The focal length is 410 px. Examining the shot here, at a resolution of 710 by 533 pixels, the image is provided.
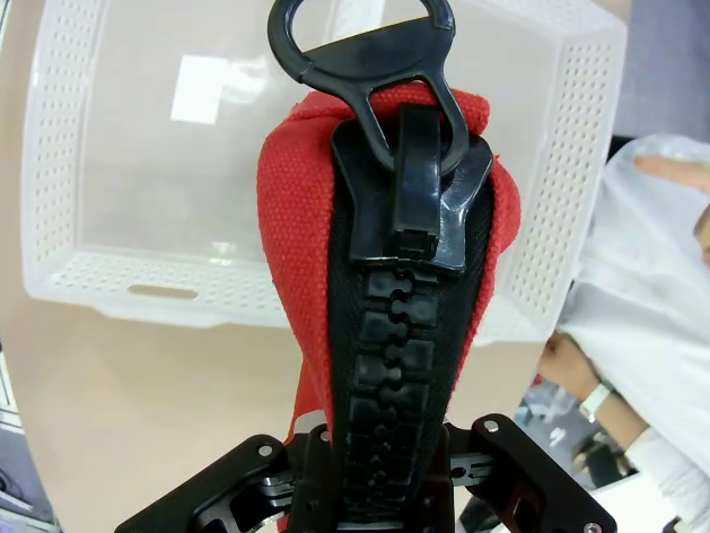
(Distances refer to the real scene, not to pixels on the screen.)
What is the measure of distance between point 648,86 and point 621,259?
61.48 inches

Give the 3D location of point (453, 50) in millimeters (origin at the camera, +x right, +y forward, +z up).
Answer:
(81, 303, 180)

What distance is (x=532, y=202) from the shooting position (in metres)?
0.36

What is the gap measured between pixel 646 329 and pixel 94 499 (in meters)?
0.71

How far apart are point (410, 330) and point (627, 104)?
1847 mm

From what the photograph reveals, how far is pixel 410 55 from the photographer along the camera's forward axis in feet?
0.24

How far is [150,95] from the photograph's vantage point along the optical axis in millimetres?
269

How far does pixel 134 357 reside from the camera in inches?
13.38

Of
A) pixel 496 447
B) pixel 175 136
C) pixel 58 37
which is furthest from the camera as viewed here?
pixel 175 136

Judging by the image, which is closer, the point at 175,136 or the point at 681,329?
the point at 175,136

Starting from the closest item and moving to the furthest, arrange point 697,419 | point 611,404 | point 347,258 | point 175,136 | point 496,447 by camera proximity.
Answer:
point 347,258 → point 496,447 → point 175,136 → point 697,419 → point 611,404

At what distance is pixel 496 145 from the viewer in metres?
0.34

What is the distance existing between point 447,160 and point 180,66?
0.28 m

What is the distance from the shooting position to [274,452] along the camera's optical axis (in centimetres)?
9.5

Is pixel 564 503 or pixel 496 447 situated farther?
pixel 496 447

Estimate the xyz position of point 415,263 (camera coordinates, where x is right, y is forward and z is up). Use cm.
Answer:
(1.0, 6.7, 0.0)

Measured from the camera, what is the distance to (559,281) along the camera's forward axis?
1.065 feet

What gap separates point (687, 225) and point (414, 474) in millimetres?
461

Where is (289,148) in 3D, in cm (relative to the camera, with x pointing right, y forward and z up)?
(-1.3, 8.0, 2.4)

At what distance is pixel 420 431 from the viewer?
2.88 inches

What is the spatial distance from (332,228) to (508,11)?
33.9cm

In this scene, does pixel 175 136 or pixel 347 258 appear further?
pixel 175 136

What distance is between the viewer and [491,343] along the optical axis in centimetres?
41.7
